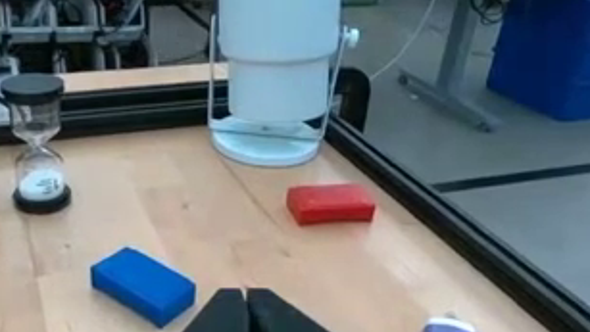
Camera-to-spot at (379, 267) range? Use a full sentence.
Seen from the camera, the spot at (379, 267) lies at a depth of 0.46 m.

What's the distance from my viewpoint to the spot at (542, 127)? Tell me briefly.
The depth of the spot at (542, 127) is 3.02 m.

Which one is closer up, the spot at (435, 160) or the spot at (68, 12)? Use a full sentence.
Of the spot at (435, 160) and the spot at (68, 12), nearest the camera position is the spot at (68, 12).

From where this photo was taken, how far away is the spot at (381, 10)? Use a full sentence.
From where the picture was taken, the spot at (381, 10) is about 4.40 m away.

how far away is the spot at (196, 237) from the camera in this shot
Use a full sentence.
From where the picture was taken, the spot at (196, 237) is about 0.46 m away.

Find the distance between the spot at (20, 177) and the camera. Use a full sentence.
The distance between the lens and the spot at (20, 177) is 0.47 m.

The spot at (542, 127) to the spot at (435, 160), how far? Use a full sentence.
Measured in 3D, the distance from the spot at (542, 127) to the spot at (435, 160) is 0.70 m.

